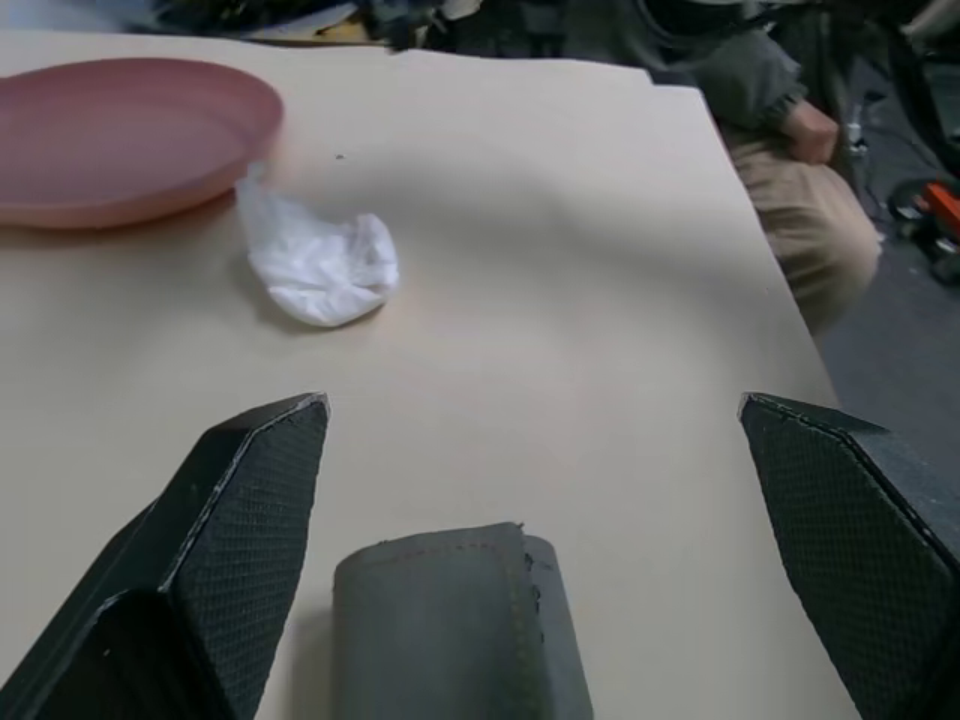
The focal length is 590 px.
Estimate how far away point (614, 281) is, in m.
0.301
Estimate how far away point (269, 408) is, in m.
0.090
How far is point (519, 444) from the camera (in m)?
0.224
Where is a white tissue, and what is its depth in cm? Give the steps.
Pixel: (327, 273)
Edges: (244, 227), (392, 291)
Span in the image = √((392 − 244)² + (291 − 227)²) = 161 px
Physical span ≈ 7.8 cm
Distance = focal length × physical span ÷ span in the image = 590 × 7.8 ÷ 161 = 28.6 cm
